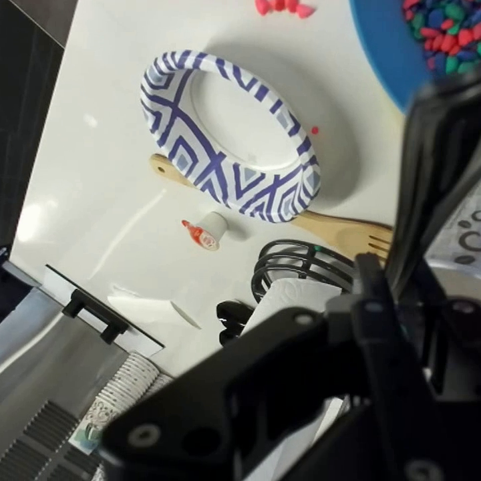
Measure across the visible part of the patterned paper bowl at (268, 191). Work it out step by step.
Real size ≈ 14.6 cm
Opposite edges: (155, 59), (304, 208)
Size in the image = √((304 - 155)² + (208 - 59)²) = 211 px
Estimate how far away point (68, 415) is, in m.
1.189
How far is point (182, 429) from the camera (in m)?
0.085
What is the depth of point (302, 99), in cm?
34.0
